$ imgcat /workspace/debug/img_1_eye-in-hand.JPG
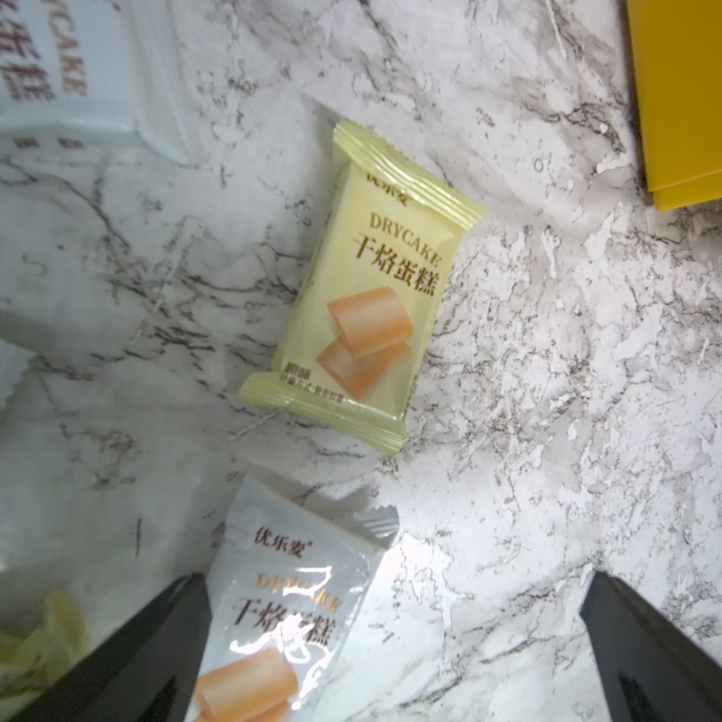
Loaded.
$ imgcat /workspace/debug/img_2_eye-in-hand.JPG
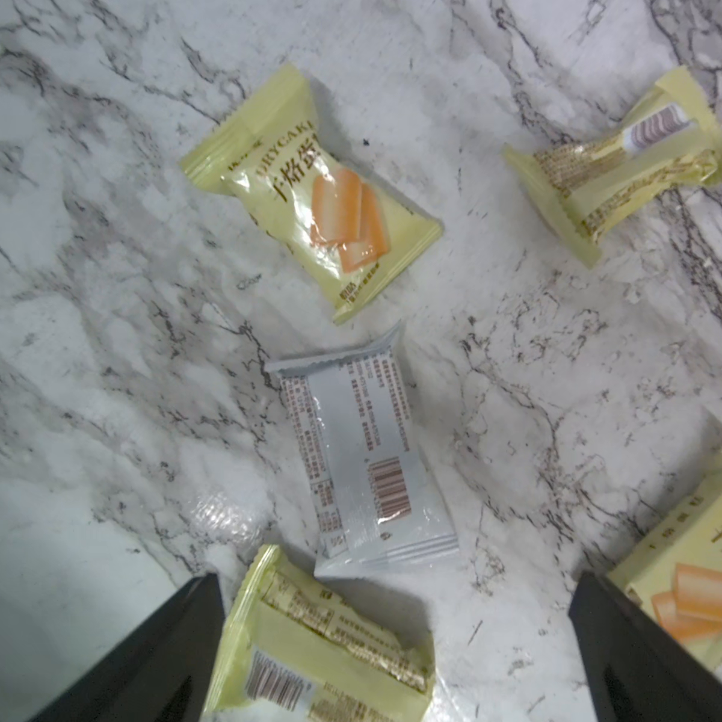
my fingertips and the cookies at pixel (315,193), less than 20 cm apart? yes
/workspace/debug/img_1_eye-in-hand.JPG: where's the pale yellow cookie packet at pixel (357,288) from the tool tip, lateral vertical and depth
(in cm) left: 1 cm, then up: 5 cm, then forward: 5 cm
